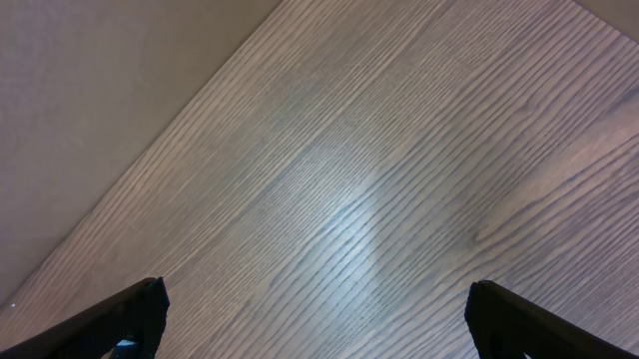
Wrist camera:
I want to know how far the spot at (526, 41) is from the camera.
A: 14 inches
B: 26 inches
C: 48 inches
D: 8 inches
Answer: A
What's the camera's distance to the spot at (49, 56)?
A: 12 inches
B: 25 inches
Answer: A
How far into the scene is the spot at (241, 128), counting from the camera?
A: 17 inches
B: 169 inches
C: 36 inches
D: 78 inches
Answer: A
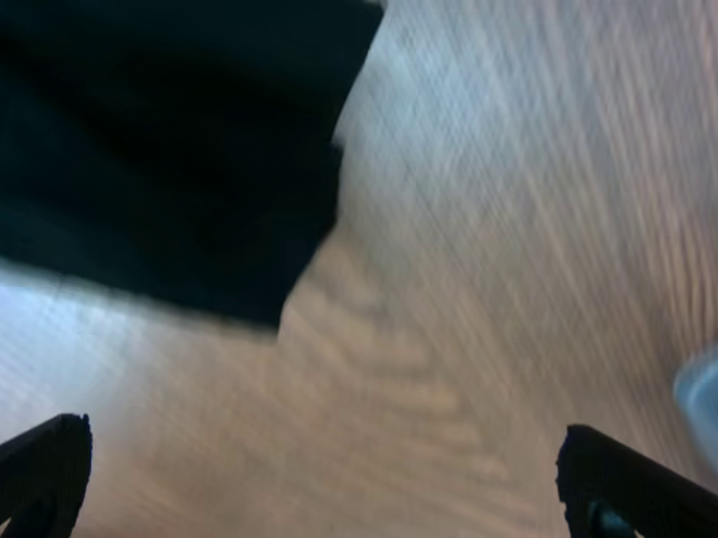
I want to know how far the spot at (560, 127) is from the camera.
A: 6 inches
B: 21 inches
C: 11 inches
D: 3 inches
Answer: A
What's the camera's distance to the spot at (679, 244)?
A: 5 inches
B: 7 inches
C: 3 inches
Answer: B
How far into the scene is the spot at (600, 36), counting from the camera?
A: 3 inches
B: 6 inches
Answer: B
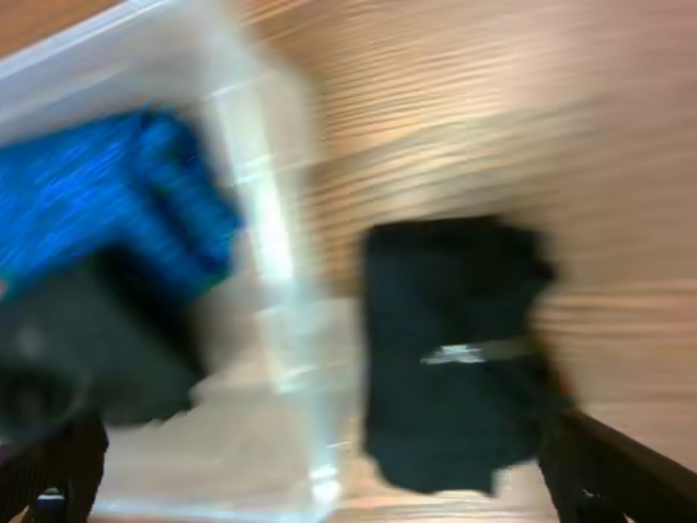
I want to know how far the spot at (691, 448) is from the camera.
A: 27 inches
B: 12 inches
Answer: B
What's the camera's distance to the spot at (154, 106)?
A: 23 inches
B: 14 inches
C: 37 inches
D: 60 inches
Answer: B
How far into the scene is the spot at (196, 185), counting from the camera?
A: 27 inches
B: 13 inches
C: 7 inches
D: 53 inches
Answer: B
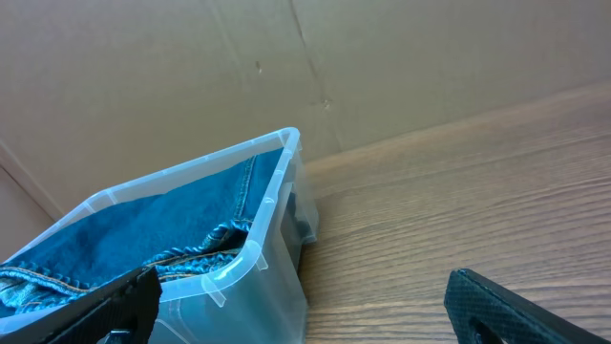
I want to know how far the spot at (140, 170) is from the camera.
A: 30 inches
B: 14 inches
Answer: A
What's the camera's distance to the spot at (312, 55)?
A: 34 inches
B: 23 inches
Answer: B
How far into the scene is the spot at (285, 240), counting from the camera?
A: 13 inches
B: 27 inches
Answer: A
